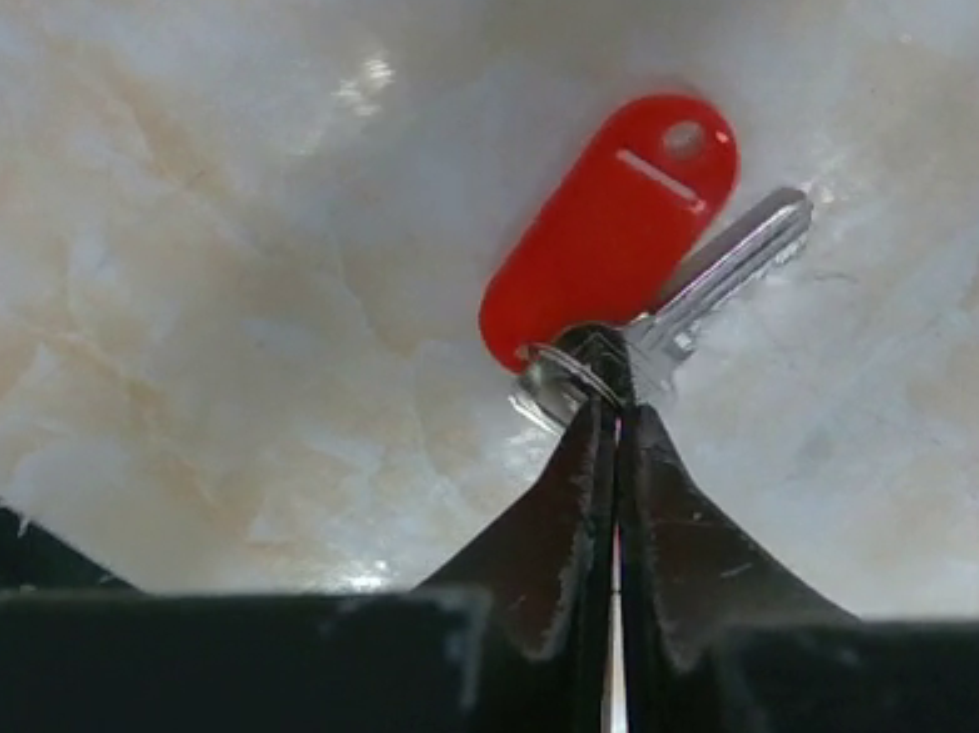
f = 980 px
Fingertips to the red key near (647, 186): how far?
1.5 in
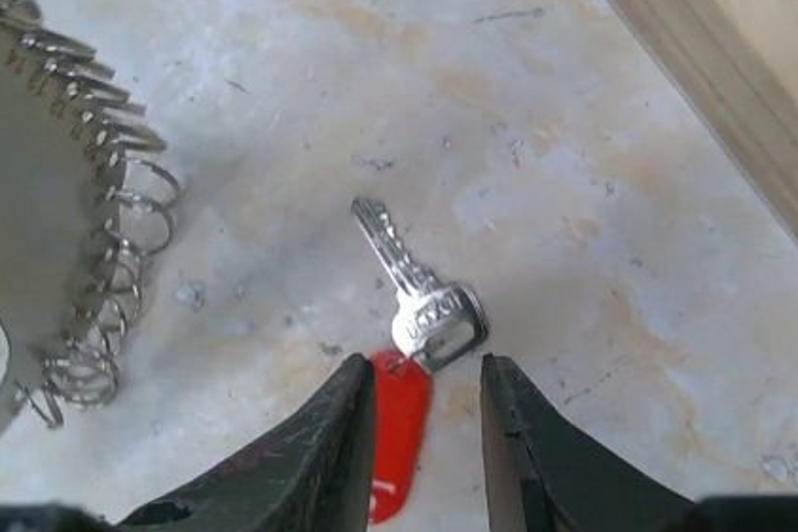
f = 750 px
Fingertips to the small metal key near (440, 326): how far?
2.3 in
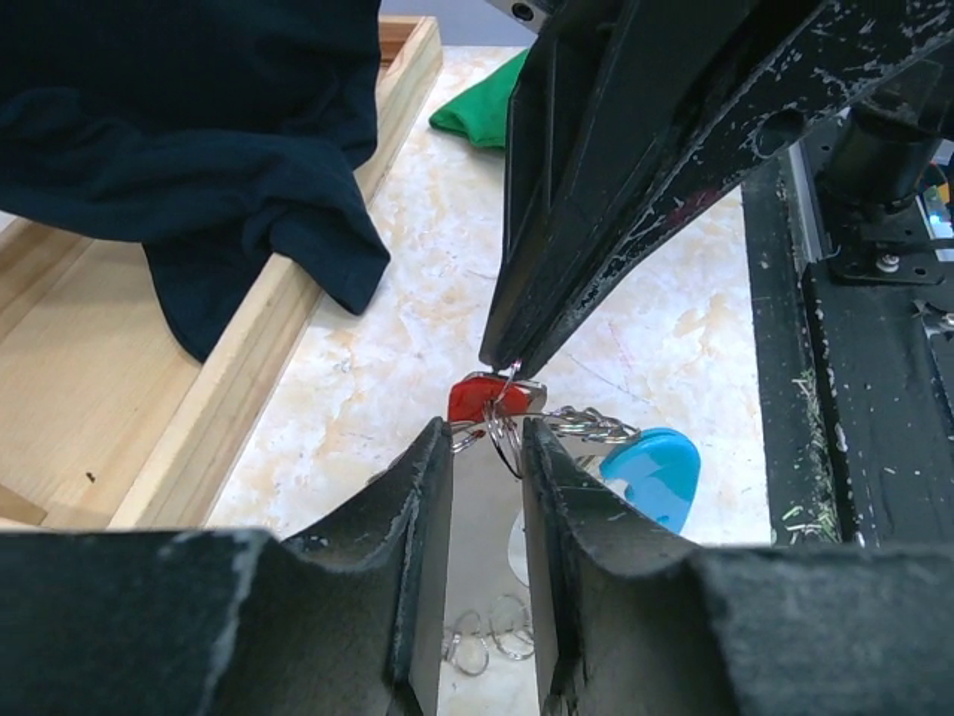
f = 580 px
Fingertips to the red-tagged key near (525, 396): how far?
0.6 in
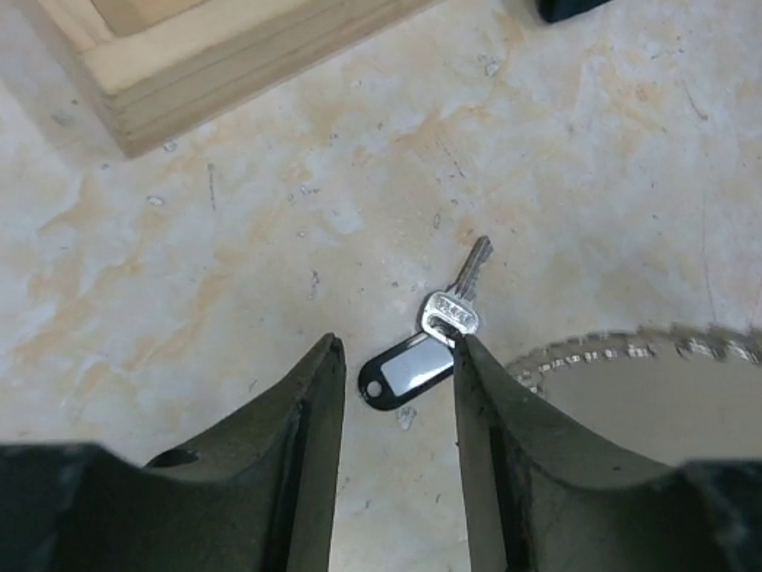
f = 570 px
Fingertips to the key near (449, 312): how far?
3.8 in
